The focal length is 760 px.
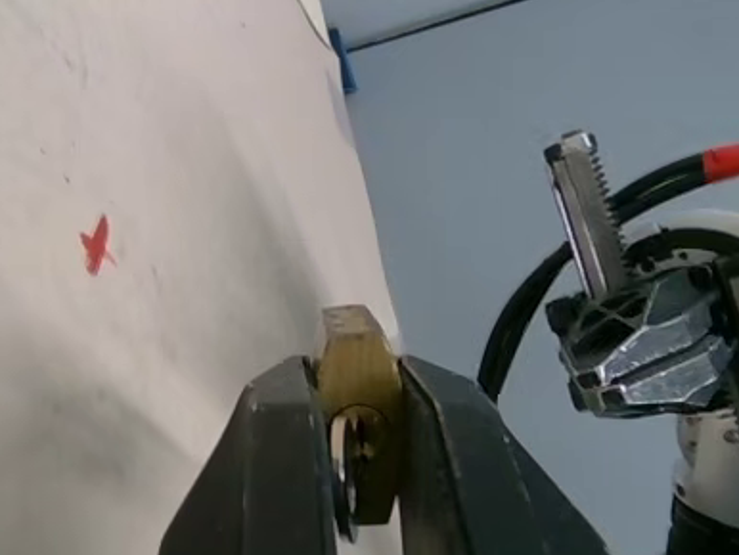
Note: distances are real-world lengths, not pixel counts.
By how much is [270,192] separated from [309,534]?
0.26 m

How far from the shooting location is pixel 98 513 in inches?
4.68

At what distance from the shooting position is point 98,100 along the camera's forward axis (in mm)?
164

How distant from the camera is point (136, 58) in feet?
0.64

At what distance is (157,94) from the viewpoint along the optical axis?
0.669 ft

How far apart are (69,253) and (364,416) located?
70 millimetres

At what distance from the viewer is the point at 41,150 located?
13.3cm

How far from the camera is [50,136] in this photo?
13.8cm

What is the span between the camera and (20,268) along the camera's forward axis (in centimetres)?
11.6

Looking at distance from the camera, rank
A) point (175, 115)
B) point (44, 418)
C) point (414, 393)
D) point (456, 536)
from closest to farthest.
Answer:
point (456, 536)
point (414, 393)
point (44, 418)
point (175, 115)

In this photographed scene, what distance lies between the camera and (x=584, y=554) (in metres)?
0.07

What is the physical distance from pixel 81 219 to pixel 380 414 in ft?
0.26

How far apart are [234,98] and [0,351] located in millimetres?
203

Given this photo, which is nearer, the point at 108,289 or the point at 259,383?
the point at 259,383

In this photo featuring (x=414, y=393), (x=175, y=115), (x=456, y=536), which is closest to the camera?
(x=456, y=536)

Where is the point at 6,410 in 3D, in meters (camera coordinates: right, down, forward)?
(-0.052, 0.019, 0.102)

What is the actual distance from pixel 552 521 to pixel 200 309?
0.14 metres

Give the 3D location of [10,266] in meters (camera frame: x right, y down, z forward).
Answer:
(-0.056, -0.002, 0.113)

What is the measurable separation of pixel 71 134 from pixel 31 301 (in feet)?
0.15

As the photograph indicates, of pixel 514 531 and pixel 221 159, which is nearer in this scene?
pixel 514 531

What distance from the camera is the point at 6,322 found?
10.8 centimetres

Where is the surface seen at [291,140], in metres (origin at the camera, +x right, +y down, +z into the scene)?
(-0.040, -0.069, 0.386)
